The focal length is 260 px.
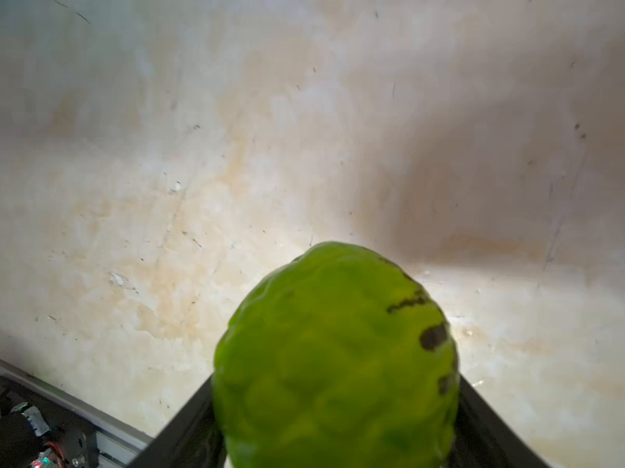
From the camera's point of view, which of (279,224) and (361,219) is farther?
(279,224)

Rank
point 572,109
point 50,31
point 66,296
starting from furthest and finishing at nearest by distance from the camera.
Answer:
point 66,296 > point 50,31 > point 572,109

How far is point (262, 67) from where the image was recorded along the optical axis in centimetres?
17.5

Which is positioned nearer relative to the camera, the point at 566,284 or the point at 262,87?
the point at 566,284

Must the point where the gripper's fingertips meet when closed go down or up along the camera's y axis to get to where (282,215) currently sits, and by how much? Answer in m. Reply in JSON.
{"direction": "up", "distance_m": 0.062}

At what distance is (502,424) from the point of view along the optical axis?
66 millimetres

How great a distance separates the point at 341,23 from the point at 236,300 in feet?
0.632

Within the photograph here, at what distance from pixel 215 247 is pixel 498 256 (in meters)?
0.195

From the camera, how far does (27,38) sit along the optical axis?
0.852 ft

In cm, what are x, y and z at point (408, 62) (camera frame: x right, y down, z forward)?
(5.4, -8.9, 14.2)

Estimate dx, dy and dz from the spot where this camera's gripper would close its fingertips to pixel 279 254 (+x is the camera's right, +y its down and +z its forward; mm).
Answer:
(-29, -35, 97)

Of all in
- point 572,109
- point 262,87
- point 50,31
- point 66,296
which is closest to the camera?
point 572,109

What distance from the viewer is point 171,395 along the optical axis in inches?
10.31

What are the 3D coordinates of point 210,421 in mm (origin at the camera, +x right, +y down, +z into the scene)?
(-30, 52, 80)

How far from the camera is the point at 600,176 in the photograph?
118 mm

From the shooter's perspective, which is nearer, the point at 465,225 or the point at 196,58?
the point at 465,225

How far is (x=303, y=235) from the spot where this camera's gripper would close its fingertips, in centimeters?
10.1

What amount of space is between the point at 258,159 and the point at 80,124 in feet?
0.625

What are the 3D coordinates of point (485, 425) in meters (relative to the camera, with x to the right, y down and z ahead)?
(0.045, 0.046, 0.066)

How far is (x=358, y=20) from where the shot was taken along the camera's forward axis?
149mm

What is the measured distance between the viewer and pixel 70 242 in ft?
0.935

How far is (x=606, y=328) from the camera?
0.414ft

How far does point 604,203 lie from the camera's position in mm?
119

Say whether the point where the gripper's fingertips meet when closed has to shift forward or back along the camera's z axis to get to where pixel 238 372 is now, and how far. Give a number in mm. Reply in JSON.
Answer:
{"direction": "back", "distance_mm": 30}

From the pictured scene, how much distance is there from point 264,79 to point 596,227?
0.668 ft

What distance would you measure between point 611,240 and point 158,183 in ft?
0.976

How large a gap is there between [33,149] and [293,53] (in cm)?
29.8
